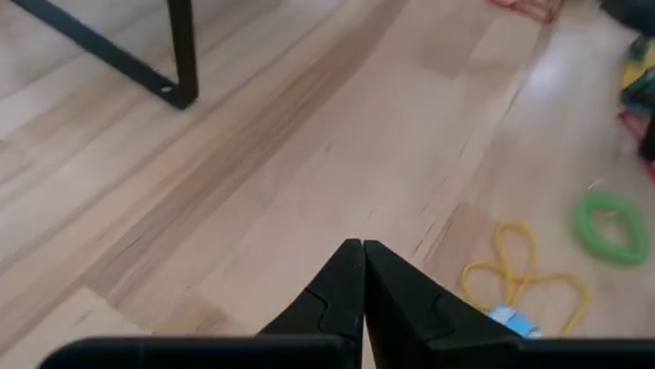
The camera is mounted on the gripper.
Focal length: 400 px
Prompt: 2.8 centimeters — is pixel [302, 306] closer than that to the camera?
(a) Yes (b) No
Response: (b)

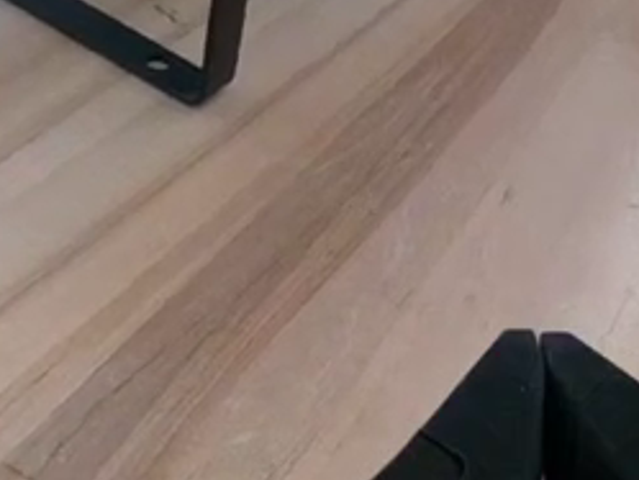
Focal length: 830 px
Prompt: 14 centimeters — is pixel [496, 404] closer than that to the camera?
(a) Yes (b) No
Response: (a)

